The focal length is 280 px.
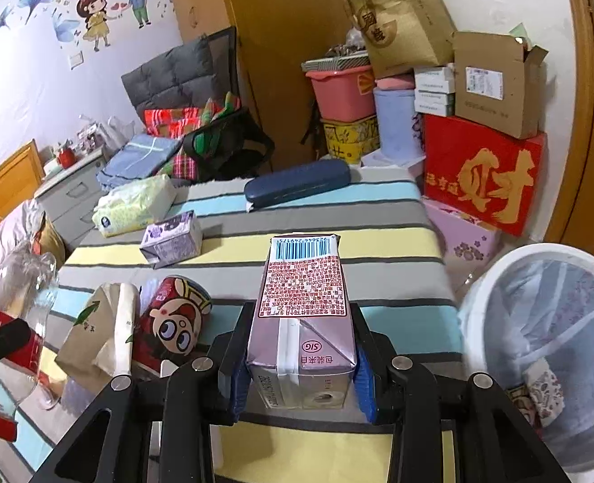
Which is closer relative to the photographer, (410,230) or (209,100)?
(410,230)

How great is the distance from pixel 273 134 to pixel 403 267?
2.960 feet

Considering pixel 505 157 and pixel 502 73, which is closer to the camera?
pixel 502 73

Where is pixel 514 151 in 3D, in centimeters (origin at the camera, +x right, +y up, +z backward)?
(58.1, 24.2, -54.4)

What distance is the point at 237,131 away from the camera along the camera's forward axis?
0.815m

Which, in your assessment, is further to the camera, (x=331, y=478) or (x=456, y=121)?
(x=456, y=121)

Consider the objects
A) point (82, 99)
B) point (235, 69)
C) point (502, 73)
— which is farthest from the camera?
point (82, 99)

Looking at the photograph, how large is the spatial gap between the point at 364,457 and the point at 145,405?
132 mm

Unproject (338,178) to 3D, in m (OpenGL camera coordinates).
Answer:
(0.055, 0.083, -0.360)

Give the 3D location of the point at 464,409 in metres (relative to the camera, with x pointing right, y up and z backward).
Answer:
(0.048, -0.048, -0.058)

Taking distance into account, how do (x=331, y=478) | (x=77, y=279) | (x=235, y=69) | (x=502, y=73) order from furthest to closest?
1. (x=235, y=69)
2. (x=502, y=73)
3. (x=77, y=279)
4. (x=331, y=478)

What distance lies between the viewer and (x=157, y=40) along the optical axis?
1.137 meters

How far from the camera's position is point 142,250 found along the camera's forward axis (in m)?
0.290

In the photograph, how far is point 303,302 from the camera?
99 millimetres

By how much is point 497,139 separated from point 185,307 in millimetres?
804

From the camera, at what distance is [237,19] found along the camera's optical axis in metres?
0.699

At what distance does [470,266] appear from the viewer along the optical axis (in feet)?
2.686

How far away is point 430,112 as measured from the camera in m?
0.708

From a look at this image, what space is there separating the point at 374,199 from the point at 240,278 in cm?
18.7

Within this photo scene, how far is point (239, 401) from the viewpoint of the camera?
0.236 feet

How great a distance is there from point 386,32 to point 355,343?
85.4 centimetres

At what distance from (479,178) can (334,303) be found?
82.5 centimetres

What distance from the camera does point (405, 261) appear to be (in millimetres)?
243
